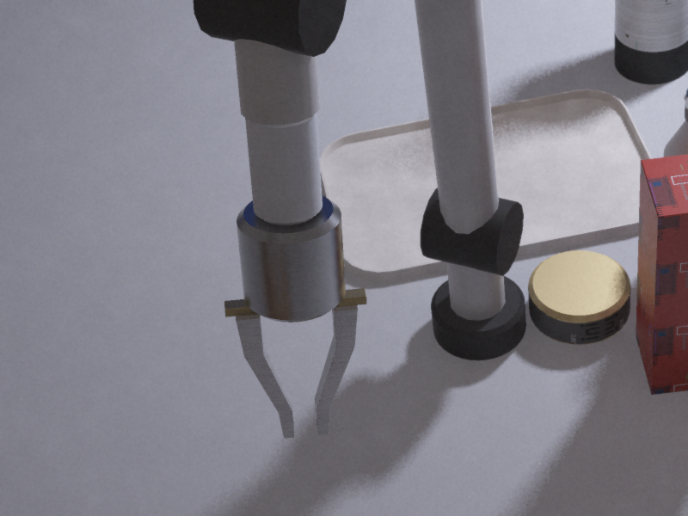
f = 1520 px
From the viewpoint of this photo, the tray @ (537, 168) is 1.43 metres away.
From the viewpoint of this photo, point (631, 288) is 1.31 metres away.
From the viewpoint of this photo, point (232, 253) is 1.40 metres away.
